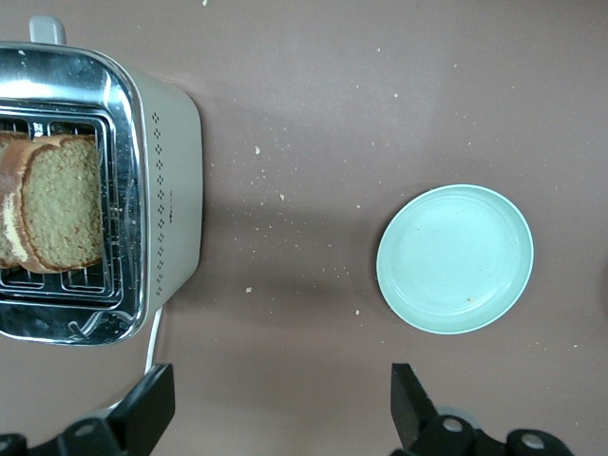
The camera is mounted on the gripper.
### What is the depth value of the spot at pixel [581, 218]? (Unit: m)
Around 0.470 m.

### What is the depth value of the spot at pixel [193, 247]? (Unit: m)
Around 0.440 m.

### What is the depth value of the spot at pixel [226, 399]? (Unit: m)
Around 0.539 m.

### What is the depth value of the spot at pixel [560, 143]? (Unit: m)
Around 0.450 m.

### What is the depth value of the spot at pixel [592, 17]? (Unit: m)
Around 0.418 m.

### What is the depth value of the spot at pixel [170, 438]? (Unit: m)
Around 0.556 m.

